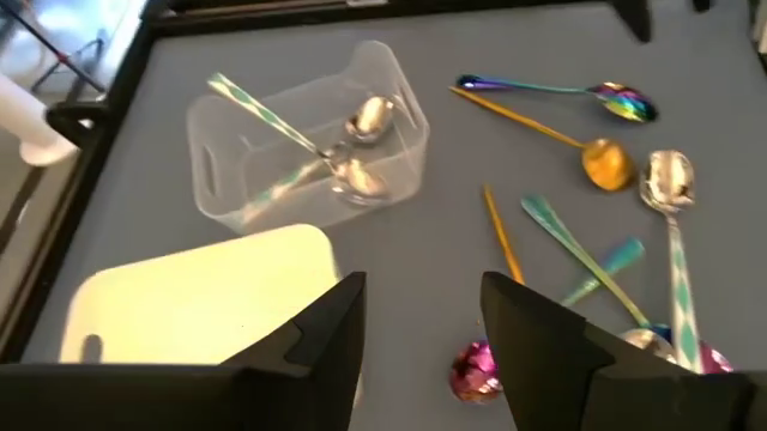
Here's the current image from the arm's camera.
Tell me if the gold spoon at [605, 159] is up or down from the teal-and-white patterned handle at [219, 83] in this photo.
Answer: Down
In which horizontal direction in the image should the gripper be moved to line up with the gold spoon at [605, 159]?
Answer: Right
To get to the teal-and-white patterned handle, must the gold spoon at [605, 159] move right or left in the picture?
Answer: Left
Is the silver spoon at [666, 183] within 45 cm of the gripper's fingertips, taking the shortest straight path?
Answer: Yes
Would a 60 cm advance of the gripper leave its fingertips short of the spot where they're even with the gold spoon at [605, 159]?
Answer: No
